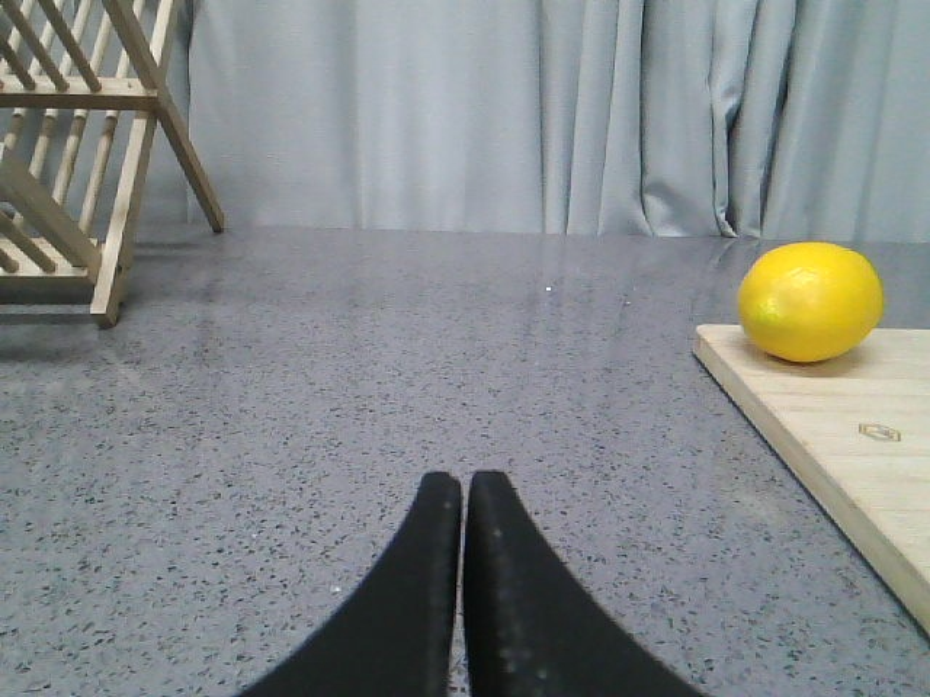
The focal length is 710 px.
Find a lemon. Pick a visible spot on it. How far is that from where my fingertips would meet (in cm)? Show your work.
Where the fingertips would meet: at (463, 523), depth ≈ 11.6 cm
Lemon: at (810, 299), depth ≈ 36.2 cm
Forward = object depth - fingertip depth = 36.2 - 11.6 = 24.6 cm
Right of the fingertips ≈ 17.3 cm
Down from the fingertips ≈ -4.3 cm
Total distance = √(forward² + right² + down²) = √(24.6² + 17.3² + (-4.3)²) = 30.4 cm
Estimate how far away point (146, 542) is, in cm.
26.5
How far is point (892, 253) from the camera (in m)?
0.72
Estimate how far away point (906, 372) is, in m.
0.39
